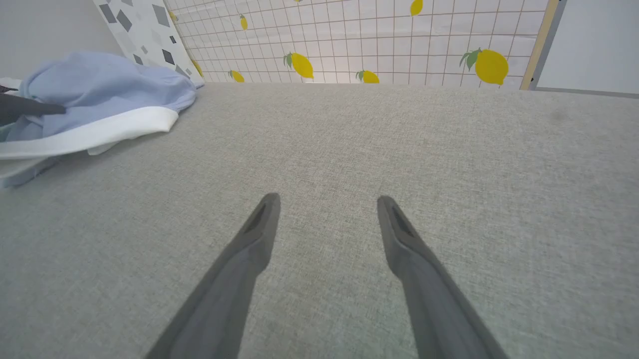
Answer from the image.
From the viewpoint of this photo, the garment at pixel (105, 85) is 29.3 cm away.
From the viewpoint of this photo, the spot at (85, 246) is 17.6 cm away.
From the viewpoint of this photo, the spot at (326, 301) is 11.6 cm away.
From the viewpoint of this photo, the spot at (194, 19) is 95.2 cm away.
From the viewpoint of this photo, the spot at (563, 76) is 71.8 cm away.
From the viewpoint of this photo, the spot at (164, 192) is 20.3 cm away.
